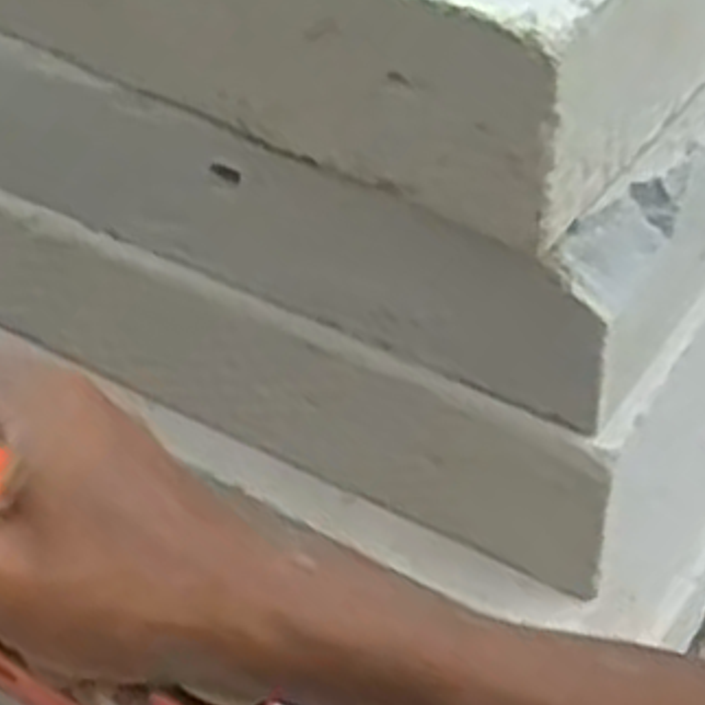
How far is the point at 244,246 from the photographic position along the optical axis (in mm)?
695

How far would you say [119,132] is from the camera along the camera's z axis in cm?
69.8

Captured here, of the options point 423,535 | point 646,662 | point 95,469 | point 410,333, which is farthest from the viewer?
point 423,535

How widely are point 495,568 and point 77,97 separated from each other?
11.70 inches

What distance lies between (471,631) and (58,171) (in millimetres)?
417

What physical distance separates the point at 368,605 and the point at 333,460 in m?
0.34

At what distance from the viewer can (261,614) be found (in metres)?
0.41

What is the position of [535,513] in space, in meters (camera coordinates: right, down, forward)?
(0.081, 0.072, 0.686)

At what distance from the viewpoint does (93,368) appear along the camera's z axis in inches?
32.12

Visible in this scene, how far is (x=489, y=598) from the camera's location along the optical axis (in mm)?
720

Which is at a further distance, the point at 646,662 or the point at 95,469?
the point at 95,469

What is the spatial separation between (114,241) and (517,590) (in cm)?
25.9

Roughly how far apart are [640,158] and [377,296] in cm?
12.7

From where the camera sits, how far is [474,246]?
23.59 inches

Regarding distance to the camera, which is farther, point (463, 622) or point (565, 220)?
point (565, 220)

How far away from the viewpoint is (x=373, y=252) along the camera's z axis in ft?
2.11

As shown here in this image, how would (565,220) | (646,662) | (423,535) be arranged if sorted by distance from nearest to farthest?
1. (646,662)
2. (565,220)
3. (423,535)

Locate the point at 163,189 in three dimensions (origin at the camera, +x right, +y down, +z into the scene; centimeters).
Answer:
(-8.9, -7.7, 70.6)

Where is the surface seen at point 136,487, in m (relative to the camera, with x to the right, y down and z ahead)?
(-0.063, 0.039, 0.440)

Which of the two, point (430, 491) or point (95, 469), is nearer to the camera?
point (95, 469)

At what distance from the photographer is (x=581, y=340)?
61.0 cm

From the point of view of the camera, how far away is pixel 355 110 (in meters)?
0.59

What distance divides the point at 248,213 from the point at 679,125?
0.622ft
